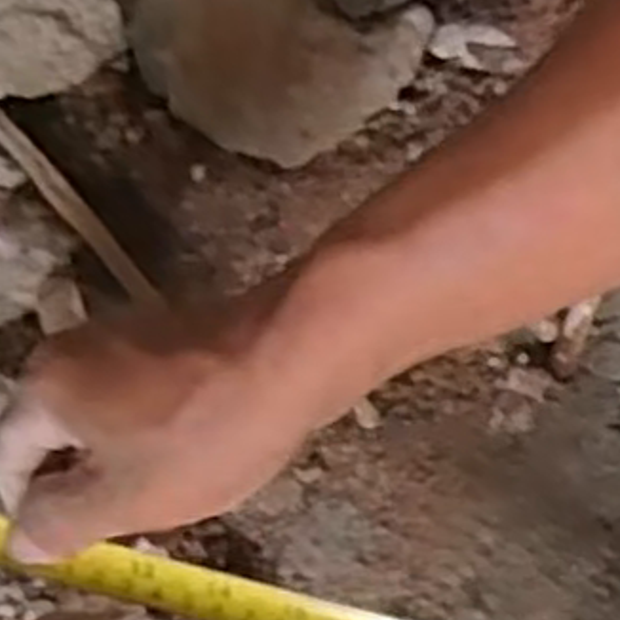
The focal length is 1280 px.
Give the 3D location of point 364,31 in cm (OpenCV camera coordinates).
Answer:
(2.1, -10.6, 49.7)

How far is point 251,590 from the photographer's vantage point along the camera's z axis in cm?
39.9

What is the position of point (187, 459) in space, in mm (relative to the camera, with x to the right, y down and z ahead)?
(-34, 42, 358)

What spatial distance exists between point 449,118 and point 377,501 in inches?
6.15

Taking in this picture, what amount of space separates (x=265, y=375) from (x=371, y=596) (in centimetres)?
13.3

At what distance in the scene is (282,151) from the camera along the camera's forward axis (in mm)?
501

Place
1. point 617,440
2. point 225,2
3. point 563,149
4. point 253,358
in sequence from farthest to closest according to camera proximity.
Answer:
point 225,2 → point 617,440 → point 253,358 → point 563,149

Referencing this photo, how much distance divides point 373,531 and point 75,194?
170mm

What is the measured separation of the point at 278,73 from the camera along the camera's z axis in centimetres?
48.8

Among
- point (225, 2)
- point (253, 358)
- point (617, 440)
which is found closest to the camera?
point (253, 358)

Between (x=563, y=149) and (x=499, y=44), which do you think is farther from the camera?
(x=499, y=44)

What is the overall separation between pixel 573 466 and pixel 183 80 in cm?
20.6

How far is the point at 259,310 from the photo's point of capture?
0.350 meters

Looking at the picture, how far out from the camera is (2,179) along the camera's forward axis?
51.1 cm

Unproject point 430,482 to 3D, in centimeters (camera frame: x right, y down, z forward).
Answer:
(4.4, 6.2, 46.2)

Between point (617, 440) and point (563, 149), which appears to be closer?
point (563, 149)

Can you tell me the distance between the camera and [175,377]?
35.7 centimetres

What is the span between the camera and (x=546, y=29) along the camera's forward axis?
51.5cm

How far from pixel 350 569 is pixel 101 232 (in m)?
0.159

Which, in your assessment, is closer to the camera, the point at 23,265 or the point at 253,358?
the point at 253,358

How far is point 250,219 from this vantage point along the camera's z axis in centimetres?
50.2

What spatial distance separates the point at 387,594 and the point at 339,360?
132mm

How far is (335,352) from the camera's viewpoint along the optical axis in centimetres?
35.0
